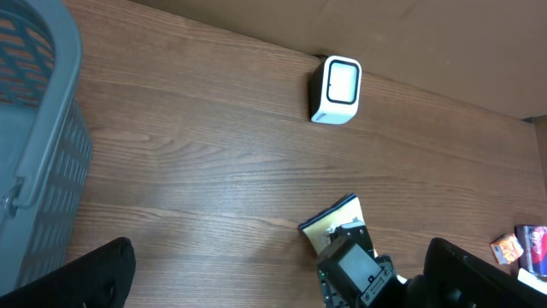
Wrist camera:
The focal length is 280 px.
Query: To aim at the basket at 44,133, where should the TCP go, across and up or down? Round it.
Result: left: 6 inches / up: 0 inches
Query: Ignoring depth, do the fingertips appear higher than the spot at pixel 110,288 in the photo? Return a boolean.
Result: true
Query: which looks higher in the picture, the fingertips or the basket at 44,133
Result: the basket at 44,133
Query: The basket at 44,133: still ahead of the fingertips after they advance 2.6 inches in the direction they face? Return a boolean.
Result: true
